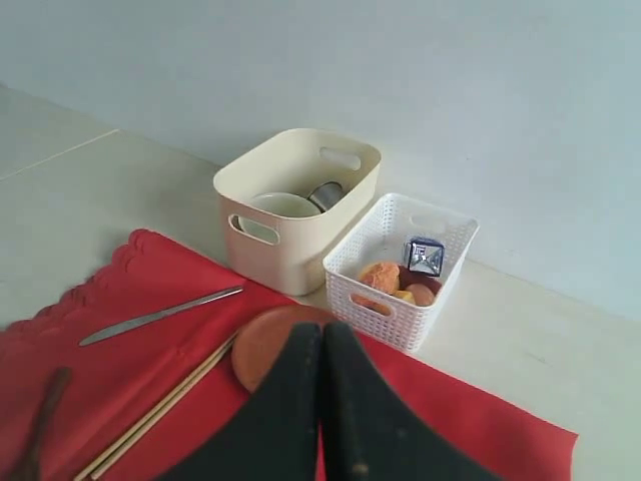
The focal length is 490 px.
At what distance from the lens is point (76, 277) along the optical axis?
0.707 metres

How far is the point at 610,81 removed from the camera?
1.805 feet

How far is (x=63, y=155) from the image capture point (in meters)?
0.997

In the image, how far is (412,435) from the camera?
0.235 ft

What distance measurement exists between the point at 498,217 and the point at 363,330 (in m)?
0.258

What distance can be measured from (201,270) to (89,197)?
31.0 centimetres

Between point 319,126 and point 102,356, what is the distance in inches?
18.05

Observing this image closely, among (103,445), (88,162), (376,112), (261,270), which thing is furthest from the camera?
(88,162)

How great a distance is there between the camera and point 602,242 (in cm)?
64.2

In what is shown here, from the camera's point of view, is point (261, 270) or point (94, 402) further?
point (261, 270)

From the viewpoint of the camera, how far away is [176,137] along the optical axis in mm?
1020

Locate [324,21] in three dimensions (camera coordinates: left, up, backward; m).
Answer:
(-0.008, 0.283, -0.706)

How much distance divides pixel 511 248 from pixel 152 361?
50.9cm

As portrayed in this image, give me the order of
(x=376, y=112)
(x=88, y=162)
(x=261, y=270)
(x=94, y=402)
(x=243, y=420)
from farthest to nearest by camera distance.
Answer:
1. (x=88, y=162)
2. (x=376, y=112)
3. (x=261, y=270)
4. (x=94, y=402)
5. (x=243, y=420)

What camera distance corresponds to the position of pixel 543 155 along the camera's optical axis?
630 mm

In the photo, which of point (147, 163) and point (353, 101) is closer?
point (353, 101)

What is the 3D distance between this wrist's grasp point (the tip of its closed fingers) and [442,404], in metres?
0.471

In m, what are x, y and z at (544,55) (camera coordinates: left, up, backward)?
(-0.260, 0.189, -0.573)

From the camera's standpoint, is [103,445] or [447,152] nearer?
[103,445]

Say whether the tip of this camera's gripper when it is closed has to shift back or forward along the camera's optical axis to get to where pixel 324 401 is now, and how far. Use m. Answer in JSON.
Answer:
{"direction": "back", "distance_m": 0.018}

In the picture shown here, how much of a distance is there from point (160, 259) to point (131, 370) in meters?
0.183

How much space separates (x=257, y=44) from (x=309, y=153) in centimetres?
19.1

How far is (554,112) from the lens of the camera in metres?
0.598

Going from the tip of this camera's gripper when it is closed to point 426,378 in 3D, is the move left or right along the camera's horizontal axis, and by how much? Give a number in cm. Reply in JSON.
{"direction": "right", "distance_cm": 12.1}

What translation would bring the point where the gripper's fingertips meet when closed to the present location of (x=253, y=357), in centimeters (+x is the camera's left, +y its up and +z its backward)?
(7.7, -12.7, -46.2)

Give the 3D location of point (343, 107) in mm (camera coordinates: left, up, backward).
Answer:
(-38, 173, -760)

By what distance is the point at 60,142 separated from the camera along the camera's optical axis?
1044 mm
